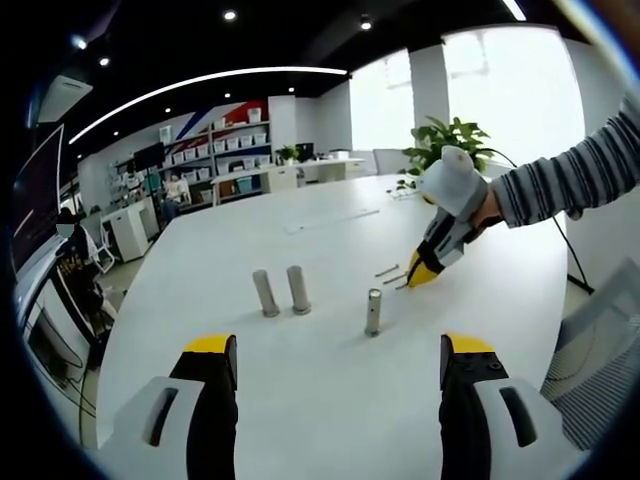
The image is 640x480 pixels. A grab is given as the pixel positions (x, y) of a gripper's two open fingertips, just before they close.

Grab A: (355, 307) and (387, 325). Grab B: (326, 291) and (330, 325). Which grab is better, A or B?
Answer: A

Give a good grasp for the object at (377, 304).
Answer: [[357, 312], [389, 314]]

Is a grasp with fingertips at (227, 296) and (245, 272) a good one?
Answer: No

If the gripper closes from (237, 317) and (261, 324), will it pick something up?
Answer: No

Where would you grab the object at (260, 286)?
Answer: [[254, 290], [276, 295]]

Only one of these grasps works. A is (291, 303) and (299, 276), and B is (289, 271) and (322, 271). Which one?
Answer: A

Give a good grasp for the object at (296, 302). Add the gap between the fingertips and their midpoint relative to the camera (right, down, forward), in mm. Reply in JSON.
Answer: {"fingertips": [[280, 289], [315, 288]], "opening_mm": 47, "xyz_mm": [-45, 56, 264]}

